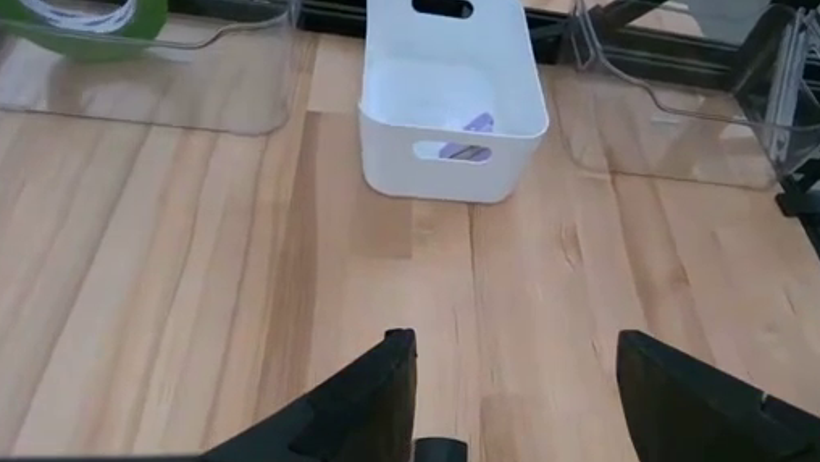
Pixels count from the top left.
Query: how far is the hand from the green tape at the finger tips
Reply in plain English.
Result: The distance from the fingertips to the green tape is 17.4 in.
